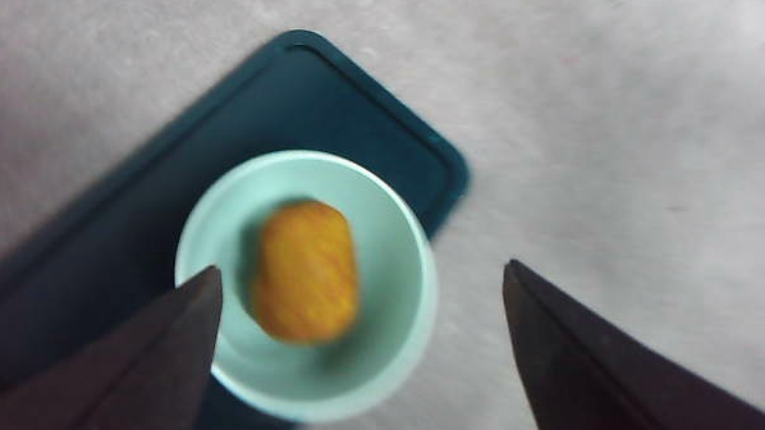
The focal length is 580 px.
How far ahead of the fingertips is the teal bowl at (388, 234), measured along the gripper's pointing direction? Measure in centimeters.

roughly 16.9 centimeters

Test item: indicate whether the teal bowl is located left or right of the gripper.

right

